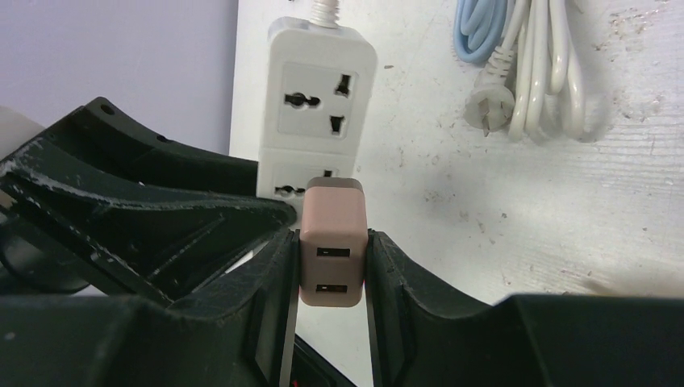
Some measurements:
**Question:** I want to know how far pixel (x=319, y=81) is from the camera.
**Answer:** around 15.8 centimeters

**Question:** What is the distance between the camera and pixel (x=200, y=210)?
**Answer:** around 17.2 centimeters

**Question:** which is deeper pixel (x=586, y=153) or pixel (x=675, y=207)
**Answer:** pixel (x=586, y=153)

